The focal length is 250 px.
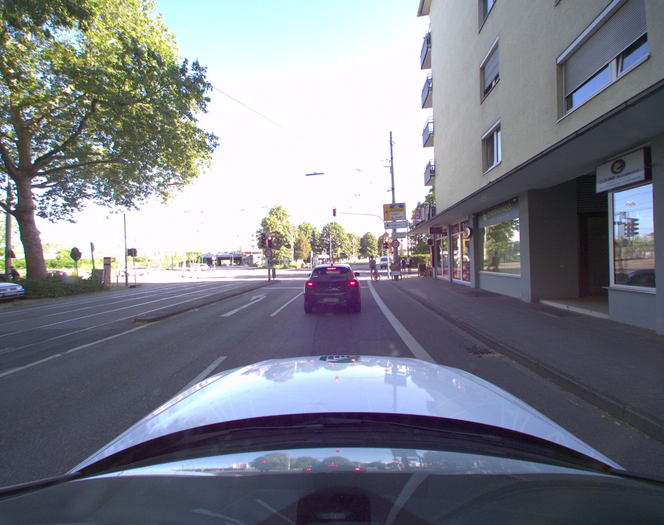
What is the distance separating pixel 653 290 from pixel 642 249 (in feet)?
2.56

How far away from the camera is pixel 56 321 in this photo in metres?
6.91

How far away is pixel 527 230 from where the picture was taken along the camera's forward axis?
23.2 ft

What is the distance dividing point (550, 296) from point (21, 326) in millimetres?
14161

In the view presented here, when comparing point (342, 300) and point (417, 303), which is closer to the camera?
point (342, 300)

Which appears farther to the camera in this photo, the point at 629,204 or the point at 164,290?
the point at 164,290

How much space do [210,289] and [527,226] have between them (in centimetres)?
1506

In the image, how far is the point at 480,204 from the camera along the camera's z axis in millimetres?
8929

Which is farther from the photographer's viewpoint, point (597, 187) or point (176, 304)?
point (176, 304)

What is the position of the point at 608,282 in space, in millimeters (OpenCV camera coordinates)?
(5428, 425, 4960)

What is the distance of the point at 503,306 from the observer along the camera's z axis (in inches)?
264

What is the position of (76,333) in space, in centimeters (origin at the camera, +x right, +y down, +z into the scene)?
(-573, 158, 547)

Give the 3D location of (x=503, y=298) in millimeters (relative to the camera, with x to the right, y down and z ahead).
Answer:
(5235, 1167, 7809)

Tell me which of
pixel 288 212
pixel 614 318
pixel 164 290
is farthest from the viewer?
pixel 288 212

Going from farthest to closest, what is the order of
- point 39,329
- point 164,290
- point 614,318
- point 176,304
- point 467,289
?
point 164,290 > point 467,289 > point 176,304 > point 39,329 > point 614,318

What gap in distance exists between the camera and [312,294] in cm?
718

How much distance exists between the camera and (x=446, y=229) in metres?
14.4

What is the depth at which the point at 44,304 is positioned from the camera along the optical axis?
1093 cm

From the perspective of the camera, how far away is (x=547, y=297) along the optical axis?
6.98 metres

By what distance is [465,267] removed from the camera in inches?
468

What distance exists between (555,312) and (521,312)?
26.9 inches

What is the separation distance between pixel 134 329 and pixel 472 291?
35.1 ft

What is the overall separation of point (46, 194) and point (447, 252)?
27274mm
